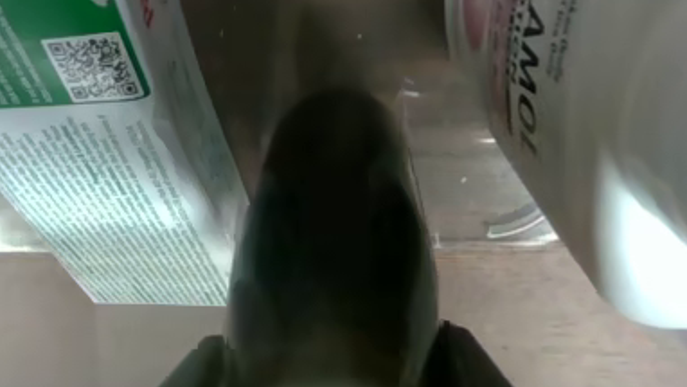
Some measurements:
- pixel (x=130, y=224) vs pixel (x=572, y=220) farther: Pixel (x=130, y=224)
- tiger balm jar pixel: No tiger balm jar in this image
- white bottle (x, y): (x=673, y=101)
